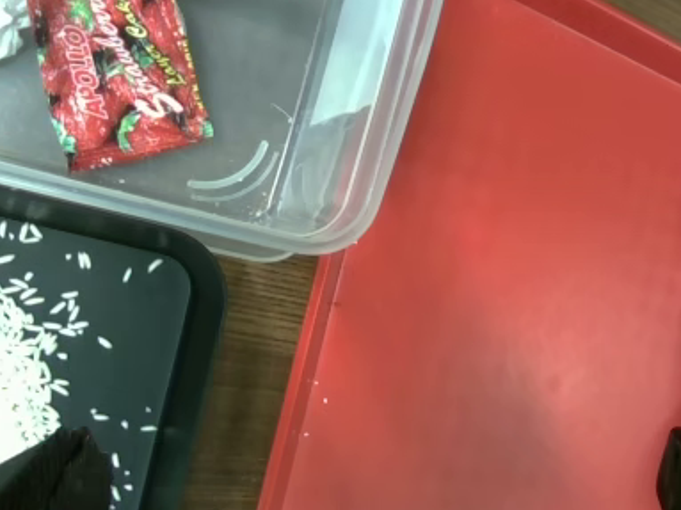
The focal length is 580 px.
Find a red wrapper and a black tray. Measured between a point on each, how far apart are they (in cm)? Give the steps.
Red wrapper: pixel (112, 50), depth ≈ 21.6 cm
Black tray: pixel (157, 313), depth ≈ 23.9 cm
Difference across the image ≈ 10.2 cm
Depth difference = 23.9 − 21.6 = 2.3 cm
Straight-line distance = √(difference across the image² + depth difference²) = √(10.2² + 2.3²) = 10.5 cm
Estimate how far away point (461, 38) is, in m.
0.289
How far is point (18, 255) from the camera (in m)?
0.219
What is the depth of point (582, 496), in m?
0.327
